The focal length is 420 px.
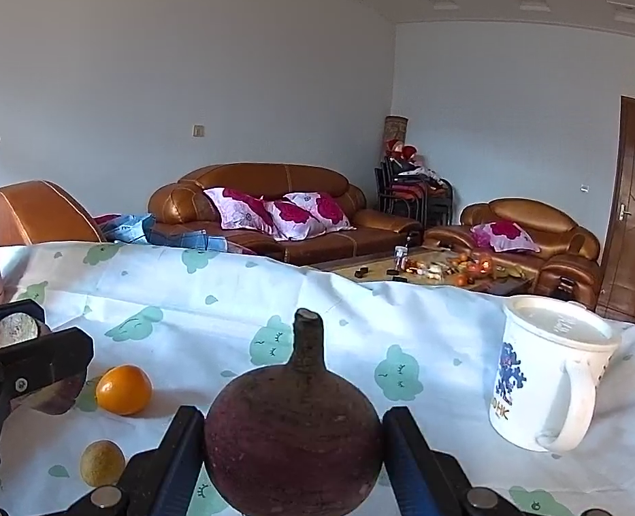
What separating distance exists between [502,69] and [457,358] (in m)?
4.40

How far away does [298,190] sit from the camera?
3.39 m

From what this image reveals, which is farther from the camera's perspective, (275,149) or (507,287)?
(275,149)

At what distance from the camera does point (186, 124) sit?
2863 mm

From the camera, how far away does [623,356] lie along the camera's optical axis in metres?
0.33

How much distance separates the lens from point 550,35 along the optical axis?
3.37 m

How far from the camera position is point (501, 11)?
3.46m

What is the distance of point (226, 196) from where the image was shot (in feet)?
8.66

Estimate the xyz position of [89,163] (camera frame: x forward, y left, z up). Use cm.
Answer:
(237.2, 145.2, 65.4)

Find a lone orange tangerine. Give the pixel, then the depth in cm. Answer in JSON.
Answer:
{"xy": [124, 389], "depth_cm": 25.5}

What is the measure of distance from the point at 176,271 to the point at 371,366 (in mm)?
237

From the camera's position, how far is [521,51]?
3.61m

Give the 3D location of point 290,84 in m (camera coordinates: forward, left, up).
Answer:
(3.527, 0.223, 1.569)

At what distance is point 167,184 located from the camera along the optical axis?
2838mm

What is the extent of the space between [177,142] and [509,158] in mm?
3128

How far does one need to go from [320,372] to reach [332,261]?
8.566ft

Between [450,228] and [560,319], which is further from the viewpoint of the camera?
[450,228]

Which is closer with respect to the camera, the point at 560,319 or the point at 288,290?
the point at 560,319
